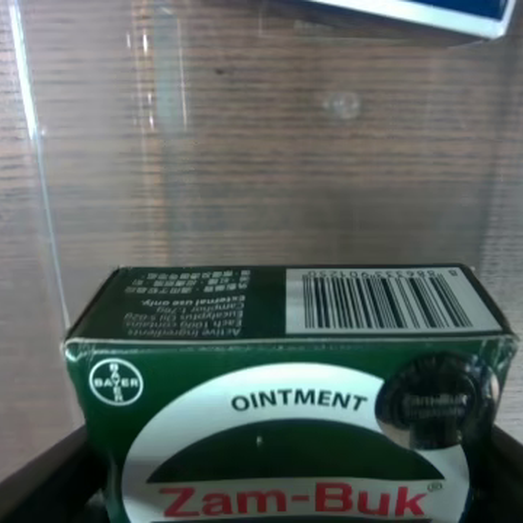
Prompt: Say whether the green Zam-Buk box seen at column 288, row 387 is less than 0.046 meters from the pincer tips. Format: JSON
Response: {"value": true}

